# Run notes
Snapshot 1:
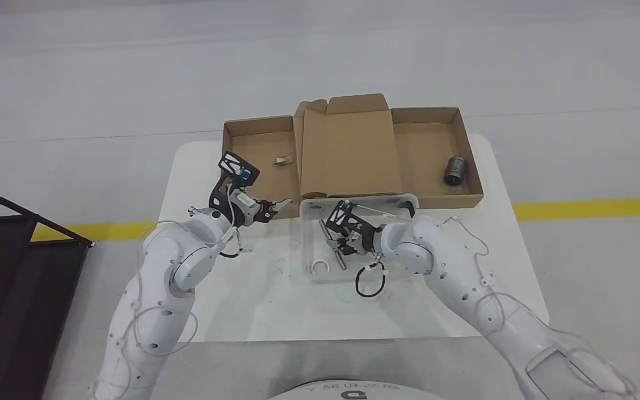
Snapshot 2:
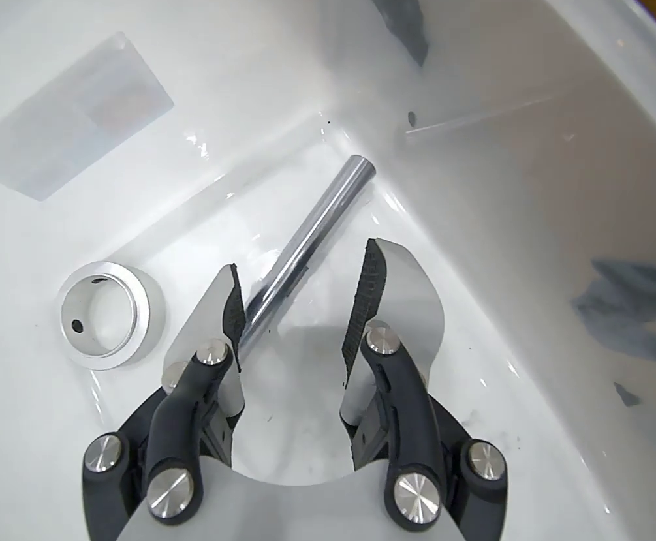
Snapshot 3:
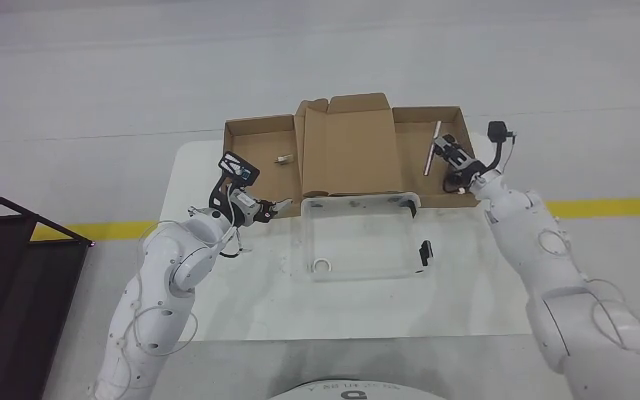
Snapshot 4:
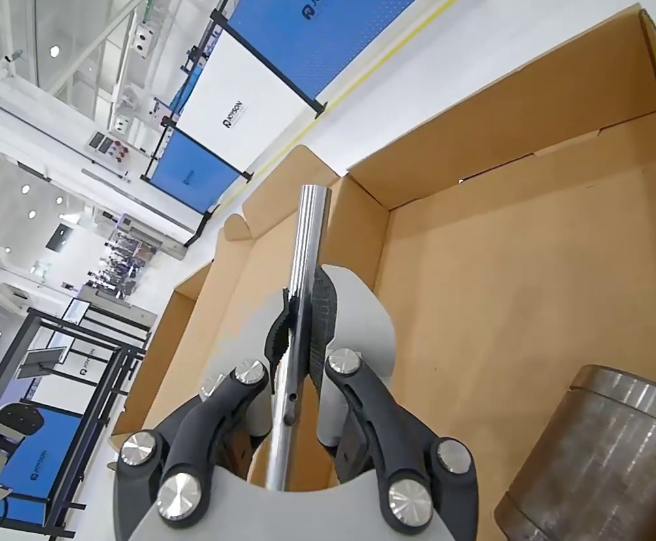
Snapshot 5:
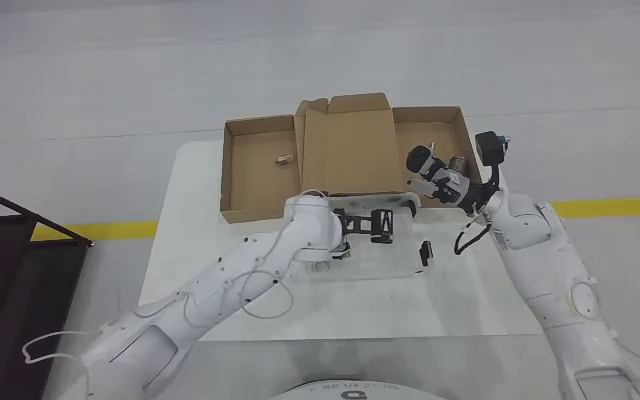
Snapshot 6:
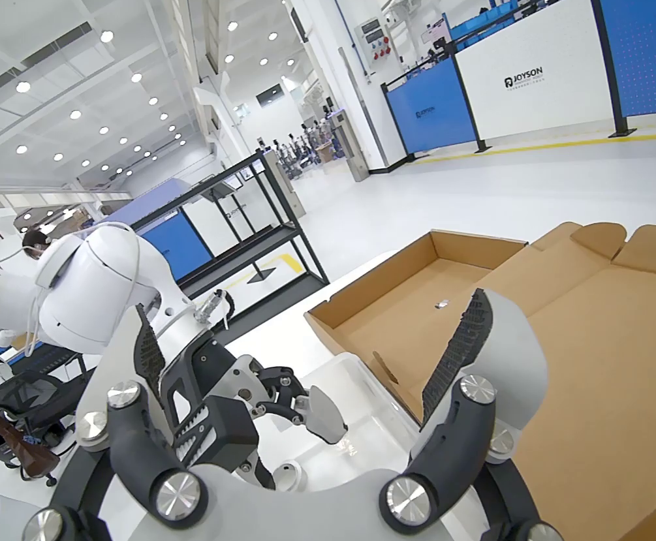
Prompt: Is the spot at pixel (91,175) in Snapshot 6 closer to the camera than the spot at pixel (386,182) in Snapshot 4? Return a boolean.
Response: false

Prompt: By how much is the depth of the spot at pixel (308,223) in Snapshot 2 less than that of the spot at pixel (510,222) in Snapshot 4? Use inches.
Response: 3.3 in

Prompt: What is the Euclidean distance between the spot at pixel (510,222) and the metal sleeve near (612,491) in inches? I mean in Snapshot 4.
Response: approximately 6.6 in

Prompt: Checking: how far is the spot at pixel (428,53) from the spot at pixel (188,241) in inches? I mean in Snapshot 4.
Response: approximately 158.4 in

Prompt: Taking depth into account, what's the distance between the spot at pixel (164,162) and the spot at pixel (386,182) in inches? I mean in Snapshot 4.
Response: approximately 176.3 in

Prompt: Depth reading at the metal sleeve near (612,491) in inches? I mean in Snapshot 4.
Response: approximately 3.5 in

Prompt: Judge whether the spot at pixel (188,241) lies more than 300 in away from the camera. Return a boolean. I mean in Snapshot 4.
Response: false

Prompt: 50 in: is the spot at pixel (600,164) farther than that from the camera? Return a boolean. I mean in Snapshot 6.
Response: true

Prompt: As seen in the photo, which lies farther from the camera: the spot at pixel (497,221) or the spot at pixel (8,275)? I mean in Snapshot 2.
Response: the spot at pixel (8,275)

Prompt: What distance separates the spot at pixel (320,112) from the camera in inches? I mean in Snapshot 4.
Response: approximately 120.4 in

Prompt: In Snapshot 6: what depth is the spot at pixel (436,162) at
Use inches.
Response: approximately 163.1 in

